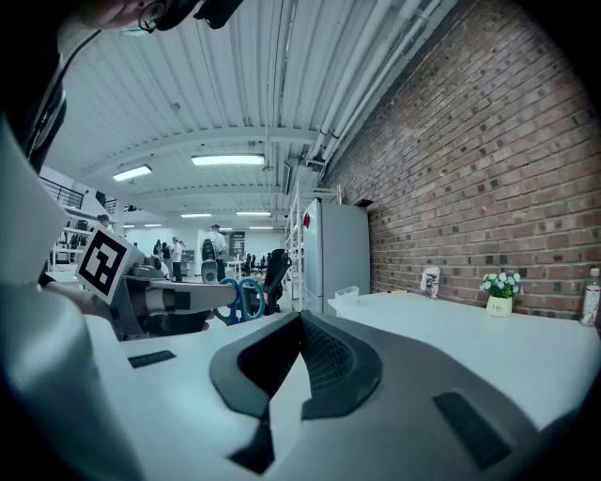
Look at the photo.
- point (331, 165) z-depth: 2.32 meters
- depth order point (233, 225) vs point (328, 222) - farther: point (233, 225)
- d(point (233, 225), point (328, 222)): 3.38 meters
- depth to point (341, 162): 1.96 meters
